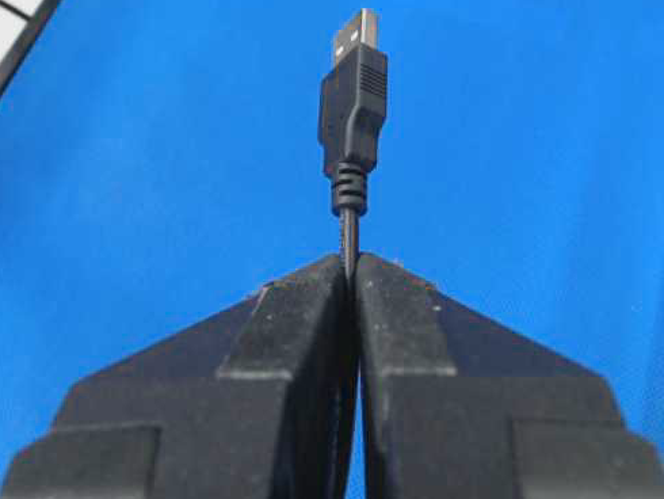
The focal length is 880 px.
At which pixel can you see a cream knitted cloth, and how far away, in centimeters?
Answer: No cream knitted cloth in view
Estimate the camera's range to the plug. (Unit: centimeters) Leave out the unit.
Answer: 14.9
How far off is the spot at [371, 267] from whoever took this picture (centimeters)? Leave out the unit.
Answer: 14.1
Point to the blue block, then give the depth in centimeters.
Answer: Not in view
